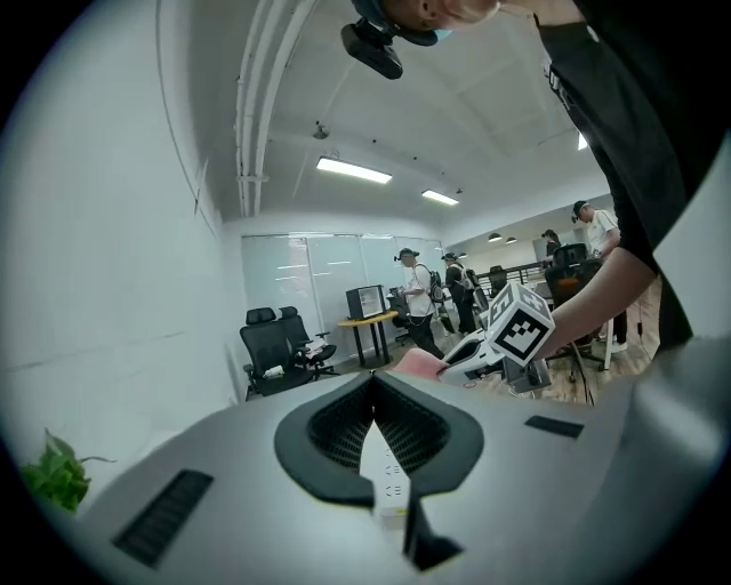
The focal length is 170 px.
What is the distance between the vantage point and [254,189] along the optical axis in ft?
6.55

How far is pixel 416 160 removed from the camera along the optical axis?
319.6cm

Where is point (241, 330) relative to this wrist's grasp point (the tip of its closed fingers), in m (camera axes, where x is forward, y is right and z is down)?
(1.513, -1.412, 0.379)

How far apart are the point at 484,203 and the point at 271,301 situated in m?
5.86

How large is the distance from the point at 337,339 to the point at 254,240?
224.4cm

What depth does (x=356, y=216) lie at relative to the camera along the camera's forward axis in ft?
11.87

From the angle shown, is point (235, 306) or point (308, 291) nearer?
point (235, 306)

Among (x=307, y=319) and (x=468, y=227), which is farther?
(x=468, y=227)

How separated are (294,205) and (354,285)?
1.92 metres

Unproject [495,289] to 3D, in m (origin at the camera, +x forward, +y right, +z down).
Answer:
(4.011, 3.342, -0.049)

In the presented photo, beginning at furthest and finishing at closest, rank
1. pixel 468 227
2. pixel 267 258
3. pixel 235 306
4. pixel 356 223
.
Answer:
pixel 468 227, pixel 356 223, pixel 267 258, pixel 235 306

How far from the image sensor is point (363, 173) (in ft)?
7.31

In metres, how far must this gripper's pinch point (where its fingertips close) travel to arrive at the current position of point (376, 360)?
2.96

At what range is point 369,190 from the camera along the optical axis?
11.811 feet

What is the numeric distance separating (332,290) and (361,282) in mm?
645

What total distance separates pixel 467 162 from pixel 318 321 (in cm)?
482.7

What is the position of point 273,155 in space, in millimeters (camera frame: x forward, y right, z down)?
(2123, -1525, -2162)

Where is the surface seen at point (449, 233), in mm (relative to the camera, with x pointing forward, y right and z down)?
(5132, 2580, -1869)

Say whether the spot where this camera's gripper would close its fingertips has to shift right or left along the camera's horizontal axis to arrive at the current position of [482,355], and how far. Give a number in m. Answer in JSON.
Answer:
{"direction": "right", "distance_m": 0.163}

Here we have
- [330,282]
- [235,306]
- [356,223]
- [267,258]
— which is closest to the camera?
[235,306]

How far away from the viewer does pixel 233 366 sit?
170.5 cm

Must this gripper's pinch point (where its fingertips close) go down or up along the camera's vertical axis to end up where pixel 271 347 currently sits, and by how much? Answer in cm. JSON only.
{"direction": "down", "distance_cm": 59.3}

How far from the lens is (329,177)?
2946 mm

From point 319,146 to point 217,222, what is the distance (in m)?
1.89

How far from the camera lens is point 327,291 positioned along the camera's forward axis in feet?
10.13

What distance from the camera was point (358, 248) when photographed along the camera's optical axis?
355.3 centimetres

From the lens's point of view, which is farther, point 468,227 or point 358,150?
point 468,227
